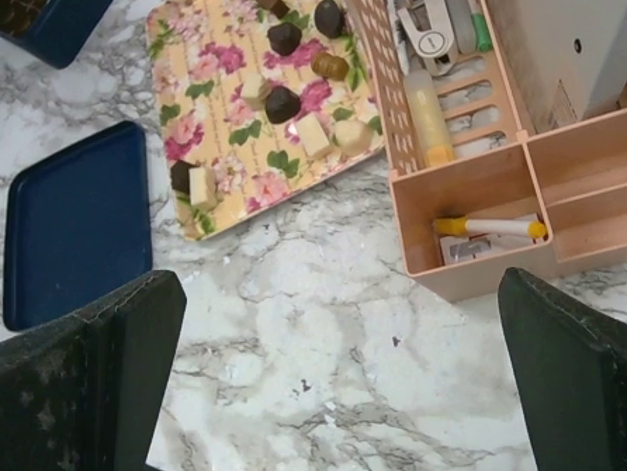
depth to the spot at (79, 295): 0.56 m
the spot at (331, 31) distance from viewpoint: 0.49 m
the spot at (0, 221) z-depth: 0.65 m
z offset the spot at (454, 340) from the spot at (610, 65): 0.13 m
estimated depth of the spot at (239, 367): 0.45 m
